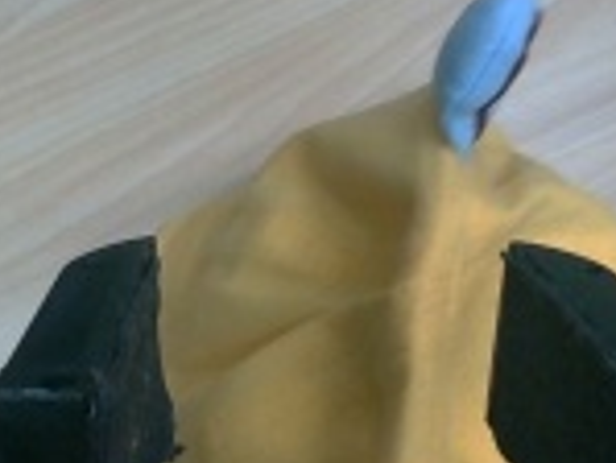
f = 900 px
Q: distance between the spot at (386, 411) and the spot at pixel (444, 6)?
Answer:
23 cm
Not the pixel distance, the real one: how far is the spot at pixel (576, 101) from the spot at pixel (448, 80)?
Answer:
18 cm
Which is farther out, the spot at pixel (14, 22) or the spot at pixel (543, 378)?
Answer:
the spot at pixel (14, 22)
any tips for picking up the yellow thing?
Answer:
pinch a raised fold and lift gently
The spot at (386, 411): less than 40 cm from camera? Yes or no?
Answer:
yes
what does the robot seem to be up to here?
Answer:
probably handling or folding a cloth
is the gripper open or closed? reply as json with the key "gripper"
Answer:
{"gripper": "open"}
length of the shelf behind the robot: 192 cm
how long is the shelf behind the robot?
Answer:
192 cm
